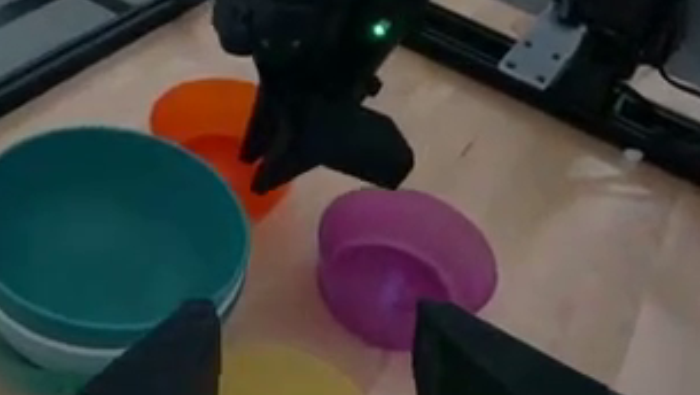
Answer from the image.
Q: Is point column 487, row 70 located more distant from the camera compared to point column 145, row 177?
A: yes
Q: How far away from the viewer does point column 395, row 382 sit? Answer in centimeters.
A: approx. 47.2 cm
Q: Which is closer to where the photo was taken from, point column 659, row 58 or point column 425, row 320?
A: point column 425, row 320
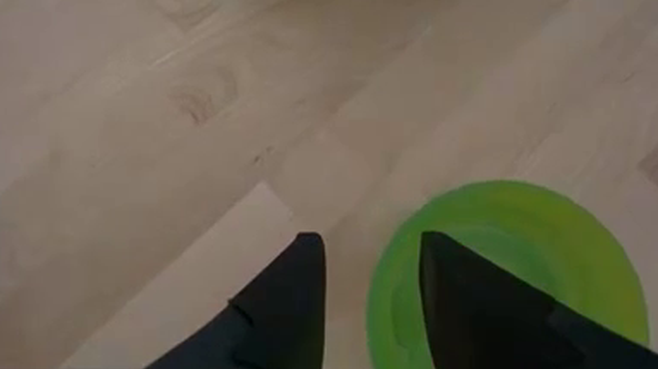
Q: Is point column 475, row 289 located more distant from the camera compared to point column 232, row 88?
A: no
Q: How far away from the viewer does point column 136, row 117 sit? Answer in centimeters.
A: approx. 29.1 cm
